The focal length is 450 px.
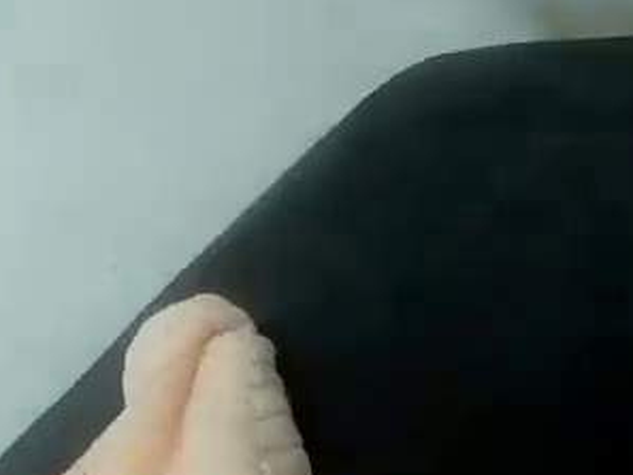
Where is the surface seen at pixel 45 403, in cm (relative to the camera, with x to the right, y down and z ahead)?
(-40.9, 24.6, 55.7)

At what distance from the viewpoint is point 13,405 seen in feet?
1.792

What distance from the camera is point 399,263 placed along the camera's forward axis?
222mm

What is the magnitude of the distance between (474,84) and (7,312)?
0.616 m

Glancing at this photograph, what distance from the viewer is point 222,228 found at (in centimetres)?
54.4

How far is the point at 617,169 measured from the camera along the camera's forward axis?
0.158m

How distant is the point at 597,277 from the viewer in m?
0.131

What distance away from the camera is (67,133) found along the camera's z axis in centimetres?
46.1

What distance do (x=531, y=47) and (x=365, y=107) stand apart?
0.222m

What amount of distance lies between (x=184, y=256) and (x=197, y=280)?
0.102 meters

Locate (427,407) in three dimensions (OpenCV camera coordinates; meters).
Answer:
(0.039, 0.056, 0.142)

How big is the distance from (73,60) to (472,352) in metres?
0.505

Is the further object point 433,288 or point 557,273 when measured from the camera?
point 433,288

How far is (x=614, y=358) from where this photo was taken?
10.5 centimetres

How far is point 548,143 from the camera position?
0.206 m

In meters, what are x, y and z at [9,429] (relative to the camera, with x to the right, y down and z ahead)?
(-0.496, 0.302, 0.555)

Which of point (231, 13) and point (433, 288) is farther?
point (231, 13)

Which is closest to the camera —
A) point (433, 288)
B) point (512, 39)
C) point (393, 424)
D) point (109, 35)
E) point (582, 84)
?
point (393, 424)

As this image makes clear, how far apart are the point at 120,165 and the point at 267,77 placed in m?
0.200

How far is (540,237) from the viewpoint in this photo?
16.5 cm

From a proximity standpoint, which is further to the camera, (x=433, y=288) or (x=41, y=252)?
(x=41, y=252)

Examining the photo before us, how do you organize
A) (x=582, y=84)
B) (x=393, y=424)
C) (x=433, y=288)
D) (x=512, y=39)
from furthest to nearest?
(x=512, y=39)
(x=582, y=84)
(x=433, y=288)
(x=393, y=424)

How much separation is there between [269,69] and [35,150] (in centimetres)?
29.5
